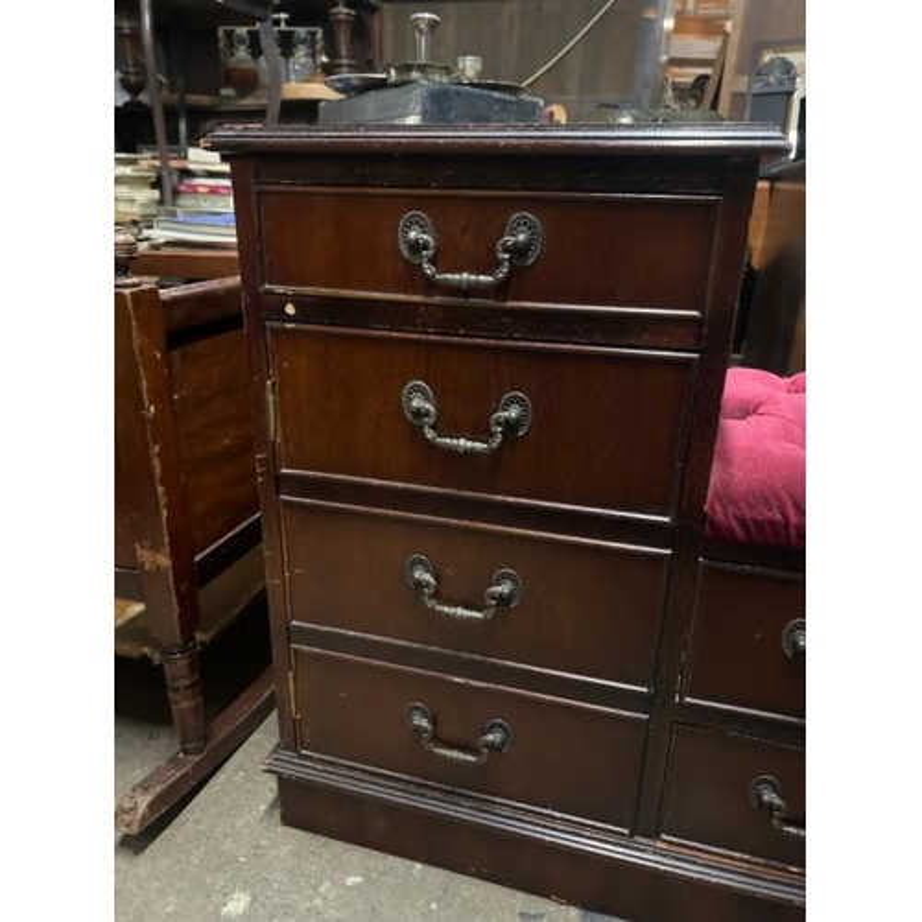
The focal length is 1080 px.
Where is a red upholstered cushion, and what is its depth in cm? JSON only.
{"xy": [760, 461], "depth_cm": 86.7}
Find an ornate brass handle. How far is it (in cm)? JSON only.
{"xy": [506, 249], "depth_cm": 82.4}
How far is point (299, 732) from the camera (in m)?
1.066
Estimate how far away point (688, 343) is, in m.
0.825
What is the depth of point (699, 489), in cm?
85.8
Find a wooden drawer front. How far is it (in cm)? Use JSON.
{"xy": [471, 236], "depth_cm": 83.9}
